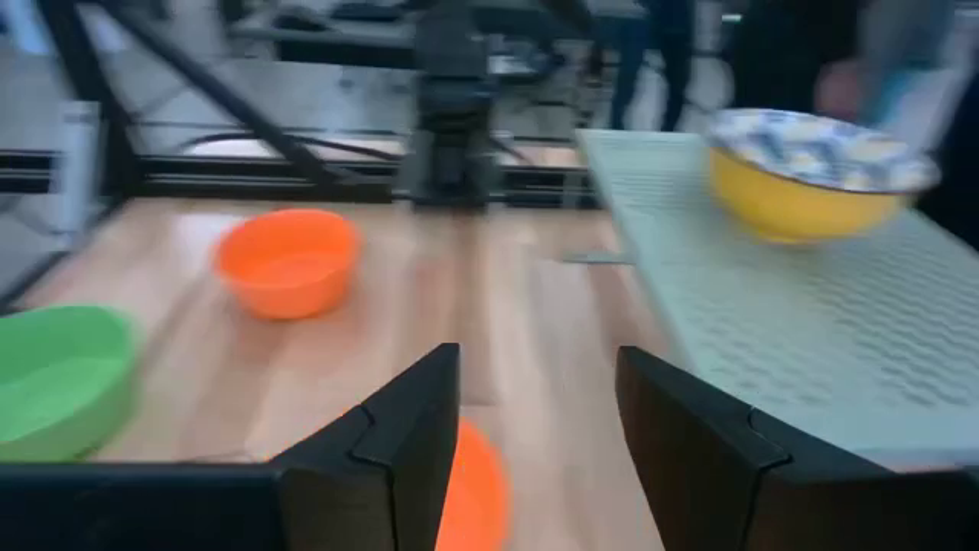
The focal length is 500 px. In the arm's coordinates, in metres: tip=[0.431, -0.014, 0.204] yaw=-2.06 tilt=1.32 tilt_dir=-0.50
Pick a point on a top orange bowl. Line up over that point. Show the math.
Top orange bowl: at (286, 253)
Where the gripper would land: below the image
Error right in the image ≈ -0.203 m
Error up in the image ≈ 0.319 m
Image right, in the arm's axes = (cos(yaw), sin(yaw)) = (cos(-2.06), sin(-2.06)) = (-0.470, -0.883)
Image up, in the arm's axes = (-sin(yaw), cos(yaw)) = (0.883, -0.470)
Move = error right · image right + error up · image up = -0.203 · (-0.470, -0.883) + 0.319 · (0.883, -0.470) = (0.377, 0.029) m
Goal = tip + move = (0.431, -0.014) + (0.377, 0.029) = (0.808, 0.015) m
Length of the move = √(0.377² + 0.029²) = 0.378 m
Already lined up (within 0.02 m)? 0.378 ≥ 0.02, so no
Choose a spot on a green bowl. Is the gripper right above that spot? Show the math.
Green bowl: at (66, 343)
Where the gripper would land: below the image
Error right in the image ≈ -0.315 m
Error up in the image ≈ 0.185 m
Image right, in the arm's axes = (cos(yaw), sin(yaw)) = (cos(-2.06), sin(-2.06)) = (-0.470, -0.883)
Image up, in the arm's axes = (-sin(yaw), cos(yaw)) = (0.883, -0.470)
Move = error right · image right + error up · image up = -0.315 · (-0.470, -0.883) + 0.185 · (0.883, -0.470) = (0.311, 0.191) m
Goal = tip + move = (0.431, -0.014) + (0.311, 0.191) = (0.742, 0.177) m
Length of the move = √(0.311² + 0.191²) = 0.365 m
Lined up (within 0.02 m)? 0.365 ≥ 0.02, so no
